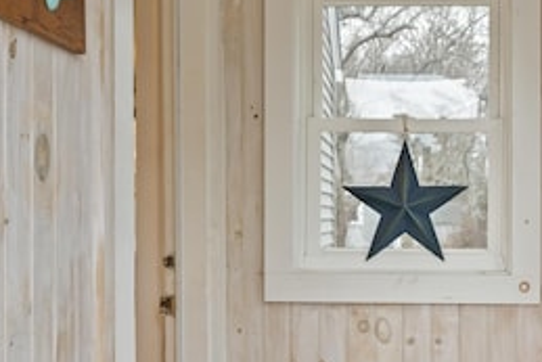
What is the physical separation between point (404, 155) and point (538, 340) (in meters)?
0.71

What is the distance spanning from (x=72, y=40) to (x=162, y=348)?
1.45 meters

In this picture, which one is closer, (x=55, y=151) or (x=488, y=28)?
(x=55, y=151)

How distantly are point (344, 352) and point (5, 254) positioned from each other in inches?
58.4

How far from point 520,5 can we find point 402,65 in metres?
0.40

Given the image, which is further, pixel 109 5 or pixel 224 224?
pixel 224 224

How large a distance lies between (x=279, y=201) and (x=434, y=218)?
0.49 meters

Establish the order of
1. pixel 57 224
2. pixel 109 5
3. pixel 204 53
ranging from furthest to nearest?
pixel 204 53 > pixel 109 5 > pixel 57 224

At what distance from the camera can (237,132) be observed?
2.36 metres

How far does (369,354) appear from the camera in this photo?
7.51ft

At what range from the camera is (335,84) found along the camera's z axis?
93.3 inches

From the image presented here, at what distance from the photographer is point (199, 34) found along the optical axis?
222 centimetres

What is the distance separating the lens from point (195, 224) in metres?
2.22

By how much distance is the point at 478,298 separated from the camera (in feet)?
7.26

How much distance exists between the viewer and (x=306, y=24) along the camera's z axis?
7.77 ft

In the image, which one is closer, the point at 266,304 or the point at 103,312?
the point at 103,312

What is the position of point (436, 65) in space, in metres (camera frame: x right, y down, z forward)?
(0.53, -0.37, 2.31)

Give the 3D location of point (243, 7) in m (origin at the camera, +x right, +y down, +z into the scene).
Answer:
(-0.07, -0.54, 2.37)

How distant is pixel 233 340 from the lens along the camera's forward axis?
7.73 ft

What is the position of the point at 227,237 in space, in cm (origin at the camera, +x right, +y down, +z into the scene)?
(-13, 18, 234)

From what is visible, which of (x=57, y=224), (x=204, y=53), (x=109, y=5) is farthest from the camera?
(x=204, y=53)

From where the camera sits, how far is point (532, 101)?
219cm

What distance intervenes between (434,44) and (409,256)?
675 millimetres
